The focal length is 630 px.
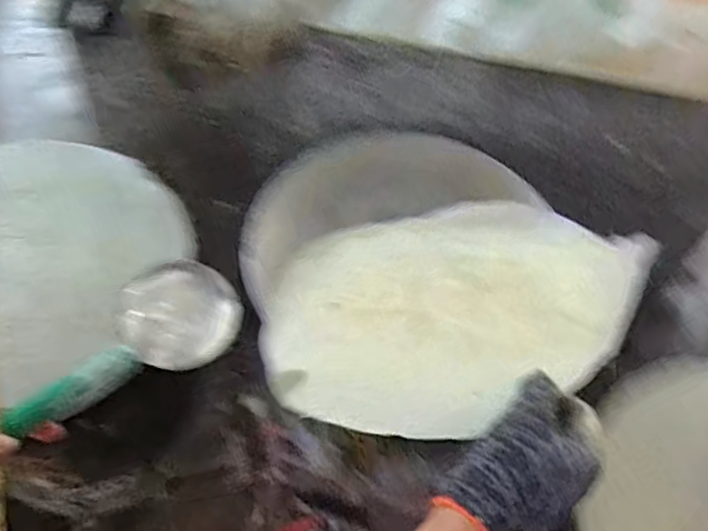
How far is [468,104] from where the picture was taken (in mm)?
1014

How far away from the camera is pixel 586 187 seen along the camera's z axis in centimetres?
110.8

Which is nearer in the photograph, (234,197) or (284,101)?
(284,101)

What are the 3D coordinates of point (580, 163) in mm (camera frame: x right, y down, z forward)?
(396, -178, 1084)

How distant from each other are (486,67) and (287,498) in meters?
0.972

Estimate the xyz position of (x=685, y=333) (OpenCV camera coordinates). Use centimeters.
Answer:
(68.1, 14.1, 126.8)

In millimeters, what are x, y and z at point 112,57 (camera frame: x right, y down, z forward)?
(-399, -345, 1053)

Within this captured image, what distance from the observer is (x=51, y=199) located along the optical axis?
0.743 metres

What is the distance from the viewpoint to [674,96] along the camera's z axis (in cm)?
100.4

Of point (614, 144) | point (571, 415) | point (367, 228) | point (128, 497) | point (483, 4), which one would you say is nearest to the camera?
point (571, 415)

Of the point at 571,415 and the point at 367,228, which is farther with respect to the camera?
the point at 367,228

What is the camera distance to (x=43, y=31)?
128.0 cm

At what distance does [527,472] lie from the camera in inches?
15.36

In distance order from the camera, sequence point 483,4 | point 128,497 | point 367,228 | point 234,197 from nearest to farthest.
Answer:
point 367,228, point 128,497, point 234,197, point 483,4

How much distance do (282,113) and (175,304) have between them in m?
0.641

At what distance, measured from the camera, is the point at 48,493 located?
843 millimetres

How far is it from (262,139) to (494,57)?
1.439 feet

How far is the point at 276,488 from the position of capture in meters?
1.378

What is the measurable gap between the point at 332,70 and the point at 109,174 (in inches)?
16.03

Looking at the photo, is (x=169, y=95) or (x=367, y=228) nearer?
(x=367, y=228)

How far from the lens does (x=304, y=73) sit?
1.028 meters

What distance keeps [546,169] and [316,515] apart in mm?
864

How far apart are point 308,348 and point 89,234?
0.334 metres
